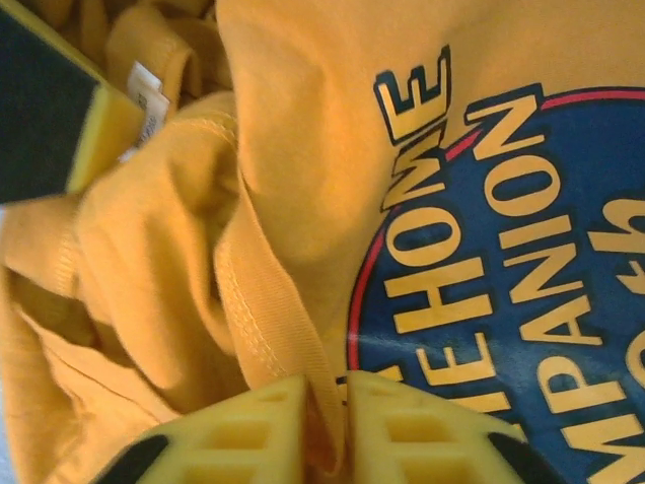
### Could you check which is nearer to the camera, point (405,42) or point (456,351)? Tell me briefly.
Point (405,42).

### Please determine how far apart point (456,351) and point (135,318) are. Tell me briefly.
That's roughly 0.10 m.

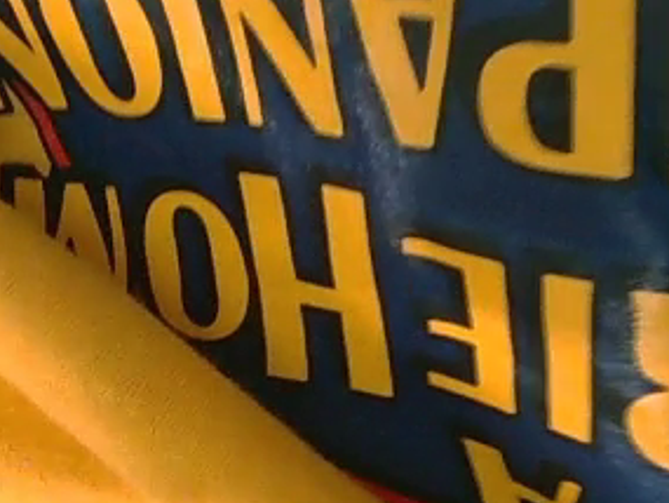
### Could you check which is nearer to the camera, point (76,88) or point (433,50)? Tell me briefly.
Point (433,50).

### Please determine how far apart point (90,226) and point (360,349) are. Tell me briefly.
That's roughly 0.04 m.

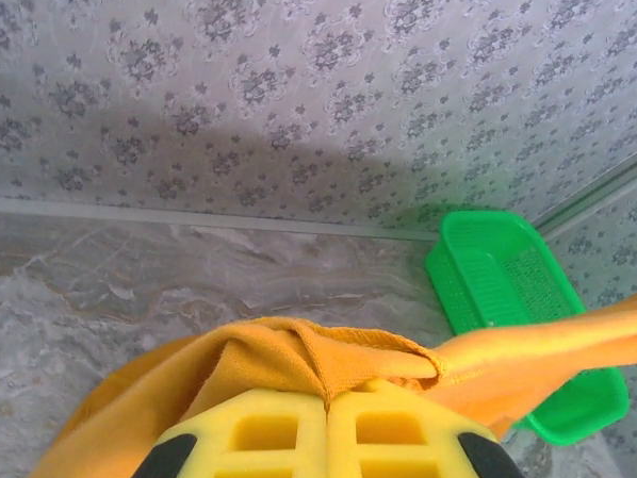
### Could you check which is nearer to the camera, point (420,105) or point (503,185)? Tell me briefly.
Point (420,105).

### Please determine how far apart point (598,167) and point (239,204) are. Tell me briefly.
That's roughly 0.66 m.

